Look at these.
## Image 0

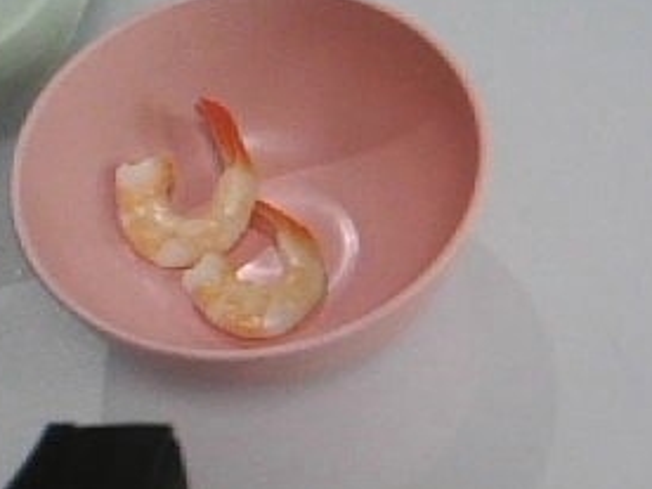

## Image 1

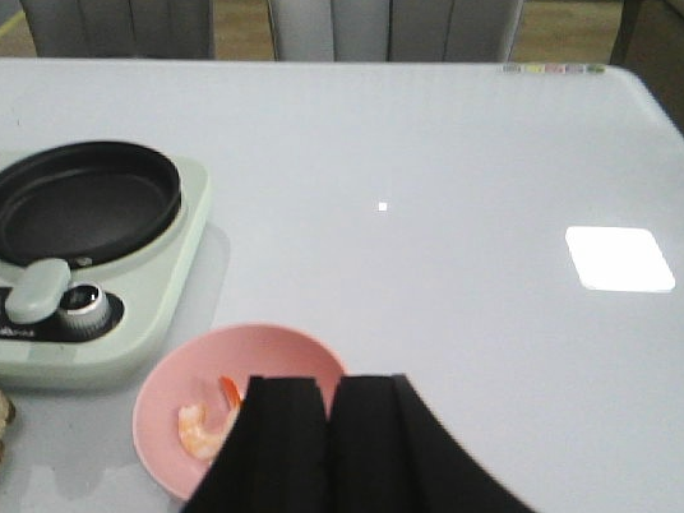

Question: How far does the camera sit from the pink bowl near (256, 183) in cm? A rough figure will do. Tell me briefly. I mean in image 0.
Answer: Somewhere near 38 cm.

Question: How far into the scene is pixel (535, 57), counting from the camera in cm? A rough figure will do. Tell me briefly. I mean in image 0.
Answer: 42 cm, roughly.

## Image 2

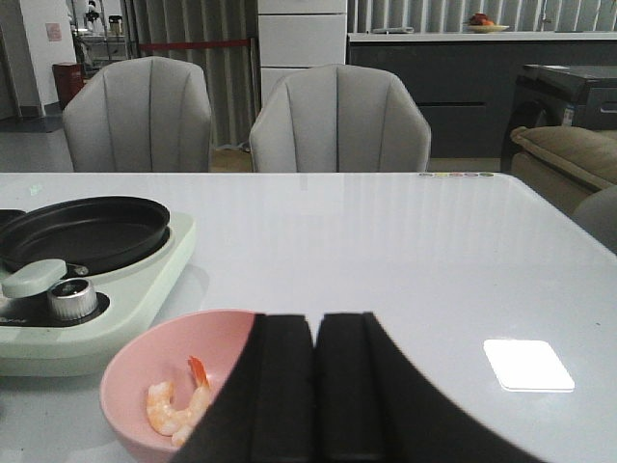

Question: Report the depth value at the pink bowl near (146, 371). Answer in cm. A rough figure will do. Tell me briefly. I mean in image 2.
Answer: Approximately 34 cm.

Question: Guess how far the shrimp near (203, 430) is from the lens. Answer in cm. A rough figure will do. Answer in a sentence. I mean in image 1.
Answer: The shrimp near (203, 430) sits about 41 cm away.

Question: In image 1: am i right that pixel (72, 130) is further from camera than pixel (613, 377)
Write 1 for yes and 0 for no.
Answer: 1

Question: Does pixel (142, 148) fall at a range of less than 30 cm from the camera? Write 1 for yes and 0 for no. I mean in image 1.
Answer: 0

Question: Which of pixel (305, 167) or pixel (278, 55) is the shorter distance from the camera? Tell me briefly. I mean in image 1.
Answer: Pixel (305, 167), it seems.

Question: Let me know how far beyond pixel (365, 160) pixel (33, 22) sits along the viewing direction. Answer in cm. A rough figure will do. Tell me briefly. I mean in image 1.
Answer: by 74 cm

